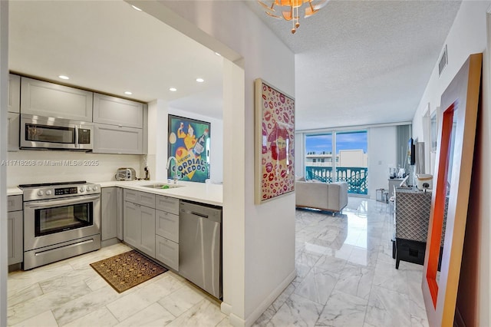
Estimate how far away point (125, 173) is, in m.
3.713
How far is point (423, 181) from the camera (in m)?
2.533
